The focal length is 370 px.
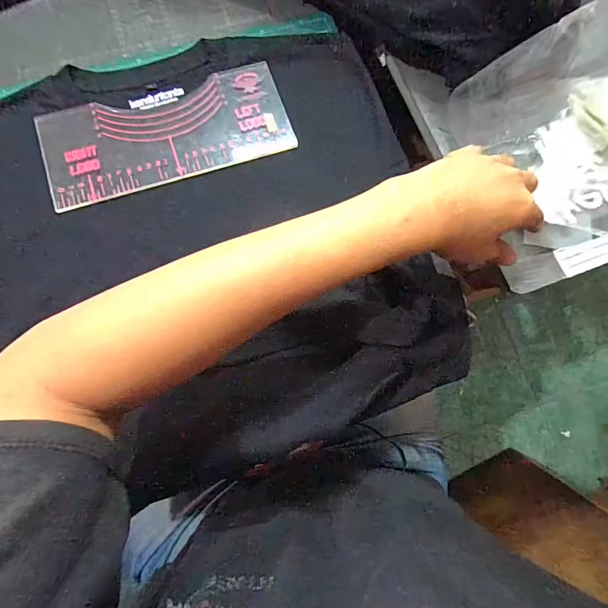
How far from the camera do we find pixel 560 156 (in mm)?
420

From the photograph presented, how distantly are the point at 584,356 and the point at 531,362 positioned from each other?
22.9 cm

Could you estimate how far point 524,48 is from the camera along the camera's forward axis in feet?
1.31

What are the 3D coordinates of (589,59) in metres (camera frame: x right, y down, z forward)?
(0.342, -0.293, 0.441)

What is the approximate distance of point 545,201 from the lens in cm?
40.5

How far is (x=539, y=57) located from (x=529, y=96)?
3.8cm

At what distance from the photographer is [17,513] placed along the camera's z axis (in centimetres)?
15.0

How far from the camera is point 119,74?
0.42 m

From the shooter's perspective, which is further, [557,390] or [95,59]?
[557,390]

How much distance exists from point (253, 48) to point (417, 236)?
0.34 meters

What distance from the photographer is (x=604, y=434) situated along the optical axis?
48.12 inches

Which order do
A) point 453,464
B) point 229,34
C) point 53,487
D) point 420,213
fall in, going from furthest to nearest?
1. point 453,464
2. point 229,34
3. point 420,213
4. point 53,487

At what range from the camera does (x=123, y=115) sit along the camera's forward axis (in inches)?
15.80

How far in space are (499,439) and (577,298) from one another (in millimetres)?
584

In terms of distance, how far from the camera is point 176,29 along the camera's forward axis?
17.44 inches

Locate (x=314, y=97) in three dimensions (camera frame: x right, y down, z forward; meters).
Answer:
(0.012, -0.232, 0.413)

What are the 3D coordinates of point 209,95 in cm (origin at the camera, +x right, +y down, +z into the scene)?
(-10.6, -23.4, 41.3)

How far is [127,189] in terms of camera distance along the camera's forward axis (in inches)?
14.99

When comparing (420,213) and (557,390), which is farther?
(557,390)

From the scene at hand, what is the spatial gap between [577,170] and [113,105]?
1.725ft

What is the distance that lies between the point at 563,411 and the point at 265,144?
1344 millimetres

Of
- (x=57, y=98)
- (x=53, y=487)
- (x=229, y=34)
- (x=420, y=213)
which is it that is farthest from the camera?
(x=229, y=34)

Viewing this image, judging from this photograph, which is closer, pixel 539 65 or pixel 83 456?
pixel 83 456
